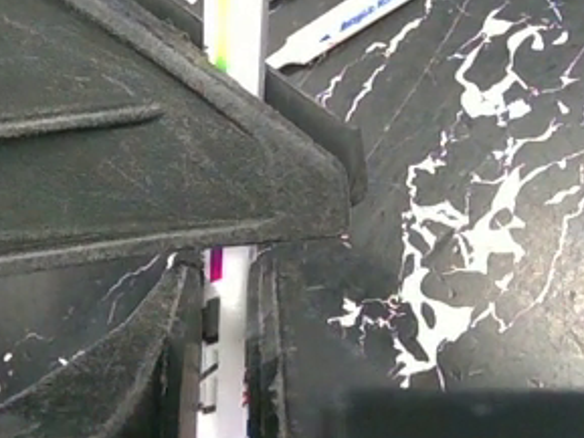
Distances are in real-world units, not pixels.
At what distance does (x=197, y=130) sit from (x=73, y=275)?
22.2 centimetres

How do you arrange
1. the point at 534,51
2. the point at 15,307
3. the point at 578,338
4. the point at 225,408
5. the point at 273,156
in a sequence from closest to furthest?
the point at 273,156, the point at 225,408, the point at 578,338, the point at 534,51, the point at 15,307

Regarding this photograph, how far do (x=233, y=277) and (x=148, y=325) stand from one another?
0.091ft

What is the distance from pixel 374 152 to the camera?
305 mm

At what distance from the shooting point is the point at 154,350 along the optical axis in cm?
11.1

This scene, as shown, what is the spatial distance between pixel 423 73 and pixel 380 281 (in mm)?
81

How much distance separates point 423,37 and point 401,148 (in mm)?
45

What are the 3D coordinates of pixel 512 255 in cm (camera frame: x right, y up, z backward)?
(7.7, -1.3, -28.2)

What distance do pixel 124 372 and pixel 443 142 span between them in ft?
0.72

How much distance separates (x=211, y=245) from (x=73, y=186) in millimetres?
25

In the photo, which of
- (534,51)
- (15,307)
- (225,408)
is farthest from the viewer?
(15,307)

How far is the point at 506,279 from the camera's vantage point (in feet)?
0.92

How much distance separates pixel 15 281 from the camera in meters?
0.34

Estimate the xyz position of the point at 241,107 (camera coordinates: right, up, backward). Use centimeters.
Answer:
(-0.8, 1.8, -12.7)

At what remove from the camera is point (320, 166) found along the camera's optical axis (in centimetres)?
12.9

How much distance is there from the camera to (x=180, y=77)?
0.13m

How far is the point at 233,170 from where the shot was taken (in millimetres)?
130

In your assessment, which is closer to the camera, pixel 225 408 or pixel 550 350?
pixel 225 408

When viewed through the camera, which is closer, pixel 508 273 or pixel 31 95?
pixel 31 95

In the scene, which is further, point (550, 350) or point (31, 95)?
point (550, 350)

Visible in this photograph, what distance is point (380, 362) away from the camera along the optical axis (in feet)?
0.31

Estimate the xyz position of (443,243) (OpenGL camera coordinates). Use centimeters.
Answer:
(5.5, -0.9, -29.0)

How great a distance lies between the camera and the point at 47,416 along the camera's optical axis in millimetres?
76
